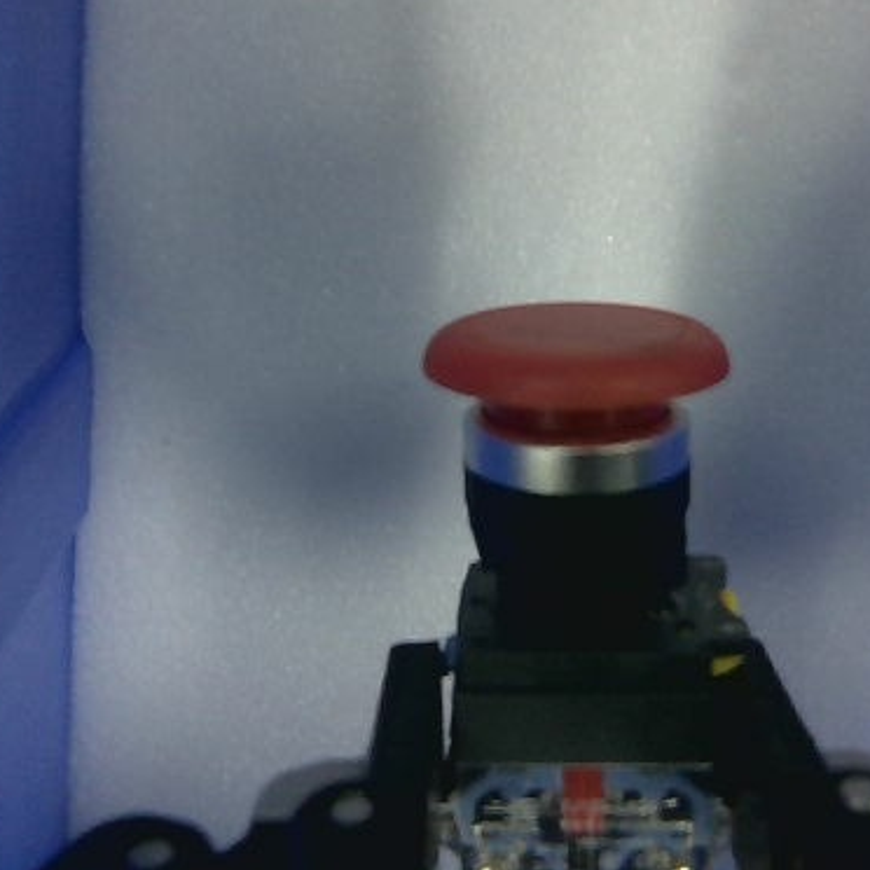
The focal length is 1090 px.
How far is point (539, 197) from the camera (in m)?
0.185
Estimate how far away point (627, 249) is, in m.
0.189
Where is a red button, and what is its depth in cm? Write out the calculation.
Location: (560, 370)
Edge pixels: (426, 371), (726, 371)
Size in pixels = 726 - 426 = 300 px
Physical size: about 4.5 cm
Depth = focal length * physical size / size in pixels = 1090 * 4.5 / 300 = 16.4 cm
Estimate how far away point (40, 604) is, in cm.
18.0
